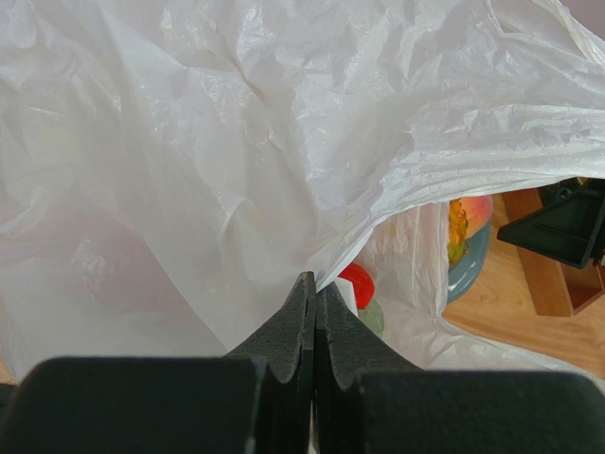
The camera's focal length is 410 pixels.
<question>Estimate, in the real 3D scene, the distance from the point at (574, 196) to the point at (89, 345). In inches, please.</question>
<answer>14.9</answer>
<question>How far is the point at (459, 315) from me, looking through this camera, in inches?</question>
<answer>18.6</answer>
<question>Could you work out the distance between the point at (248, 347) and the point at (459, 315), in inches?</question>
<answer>17.4</answer>
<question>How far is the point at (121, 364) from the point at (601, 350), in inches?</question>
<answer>29.9</answer>
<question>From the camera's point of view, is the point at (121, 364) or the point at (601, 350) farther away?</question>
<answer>point at (601, 350)</answer>
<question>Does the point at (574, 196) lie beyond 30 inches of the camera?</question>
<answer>no</answer>
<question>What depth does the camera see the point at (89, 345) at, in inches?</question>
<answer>9.8</answer>
